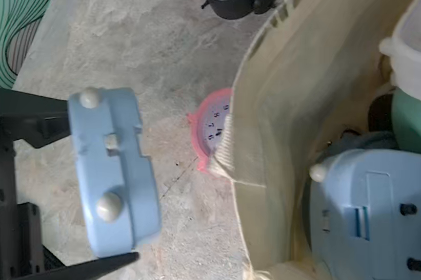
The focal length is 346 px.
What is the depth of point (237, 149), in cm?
21.1
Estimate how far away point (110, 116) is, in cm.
19.6
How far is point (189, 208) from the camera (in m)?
0.476
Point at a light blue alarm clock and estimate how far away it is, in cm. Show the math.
Pixel: (116, 158)
Endpoints: (77, 176), (151, 164)
Apparent span = sqrt((151 - 77)^2 + (176 - 164)^2) = 75 px
Real span: about 4.0 cm
Depth = focal length * real span / apparent span = 346 * 4.0 / 75 = 18.5 cm
